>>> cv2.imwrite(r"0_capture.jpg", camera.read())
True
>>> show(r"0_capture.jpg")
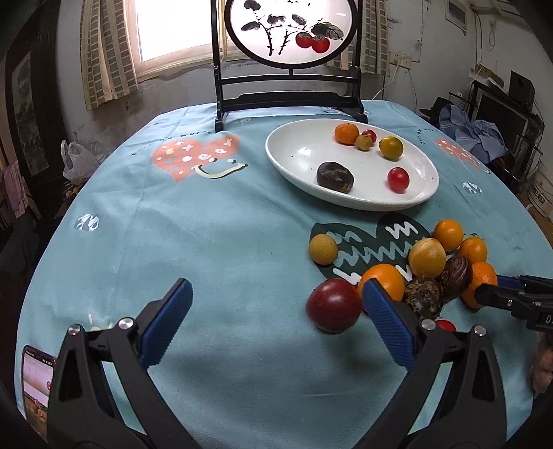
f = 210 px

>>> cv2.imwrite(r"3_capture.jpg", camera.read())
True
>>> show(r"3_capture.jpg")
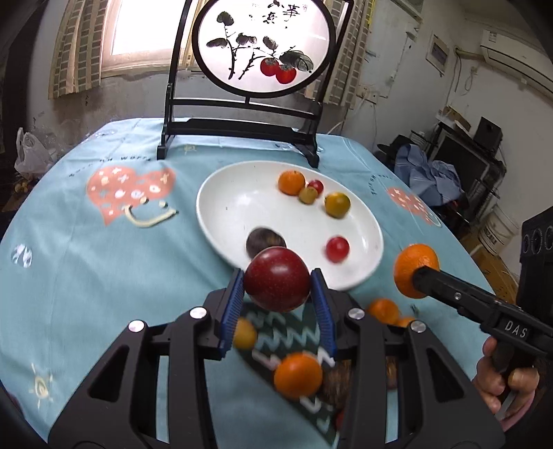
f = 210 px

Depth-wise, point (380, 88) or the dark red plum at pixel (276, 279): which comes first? The dark red plum at pixel (276, 279).
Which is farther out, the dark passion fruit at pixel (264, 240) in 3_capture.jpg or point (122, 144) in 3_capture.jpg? Point (122, 144) in 3_capture.jpg.
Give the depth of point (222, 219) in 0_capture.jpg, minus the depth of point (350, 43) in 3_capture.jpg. -19.6 inches.
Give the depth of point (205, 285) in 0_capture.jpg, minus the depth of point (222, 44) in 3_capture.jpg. -6.3 inches.
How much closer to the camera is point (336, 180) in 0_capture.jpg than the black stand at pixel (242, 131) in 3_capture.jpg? 9.1 inches.
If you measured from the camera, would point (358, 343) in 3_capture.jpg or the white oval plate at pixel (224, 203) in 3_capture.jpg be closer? Point (358, 343) in 3_capture.jpg.
